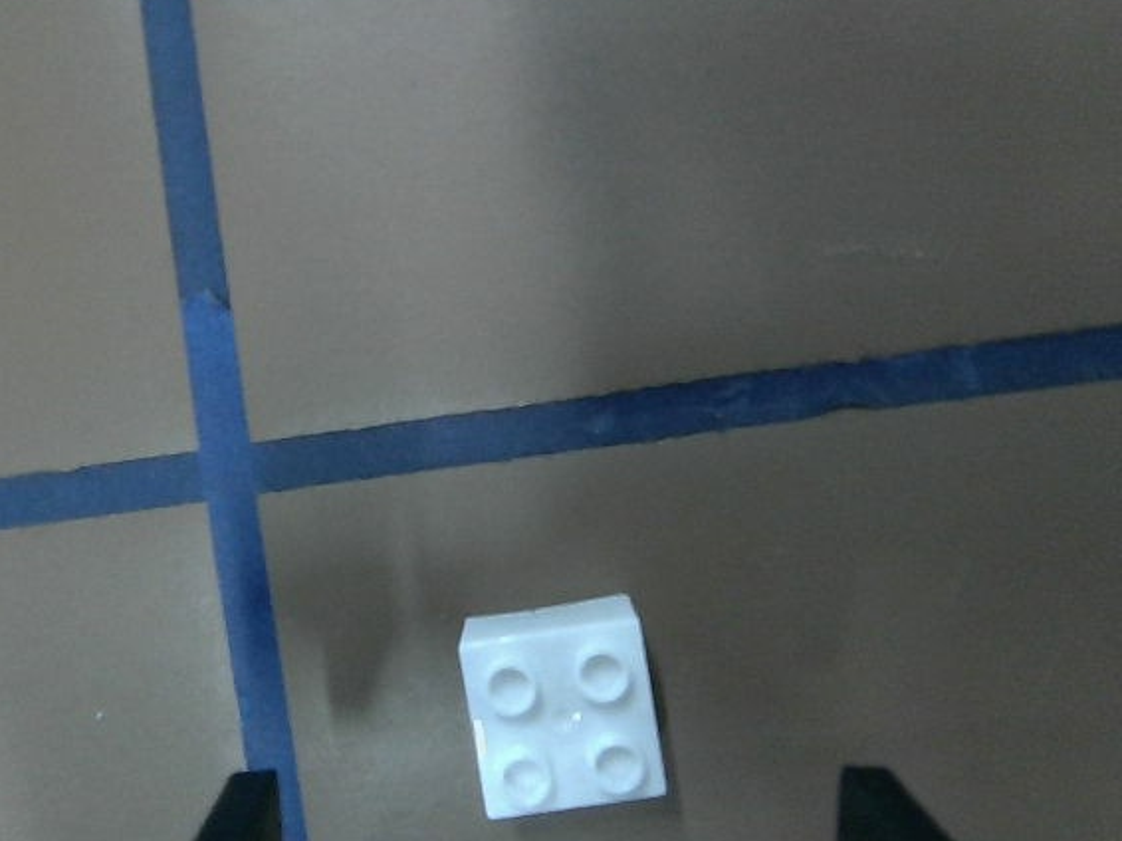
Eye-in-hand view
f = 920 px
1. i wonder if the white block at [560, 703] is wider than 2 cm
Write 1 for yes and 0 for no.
1
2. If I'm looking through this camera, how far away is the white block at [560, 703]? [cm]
16.8 cm
